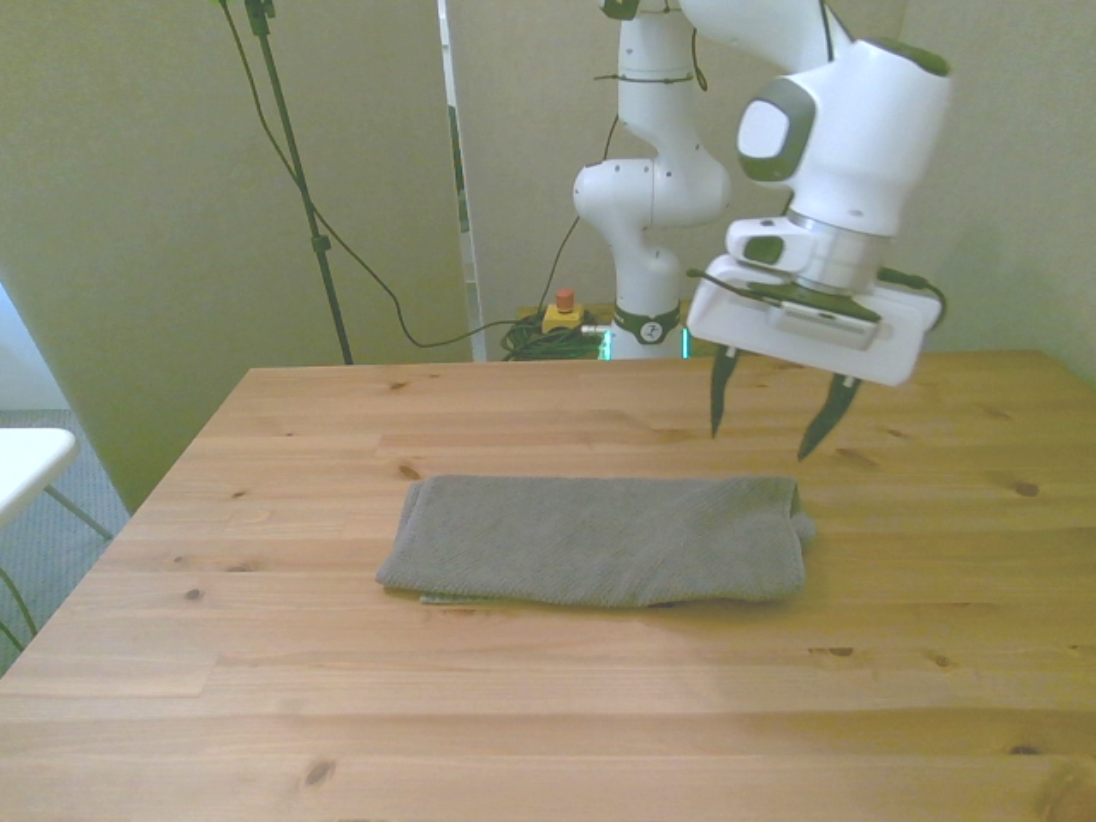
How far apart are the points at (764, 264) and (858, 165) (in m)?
0.099
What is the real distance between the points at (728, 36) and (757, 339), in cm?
34.5
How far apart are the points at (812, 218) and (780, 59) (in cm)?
27.1
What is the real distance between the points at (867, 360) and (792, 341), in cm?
6.6
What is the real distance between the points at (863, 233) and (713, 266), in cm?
12.0
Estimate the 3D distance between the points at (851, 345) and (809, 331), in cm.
3.8
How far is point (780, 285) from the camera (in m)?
0.573
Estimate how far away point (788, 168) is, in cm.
55.7
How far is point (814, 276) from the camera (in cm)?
54.8
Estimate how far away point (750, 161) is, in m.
0.588
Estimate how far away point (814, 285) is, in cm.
56.1
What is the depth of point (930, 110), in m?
0.487
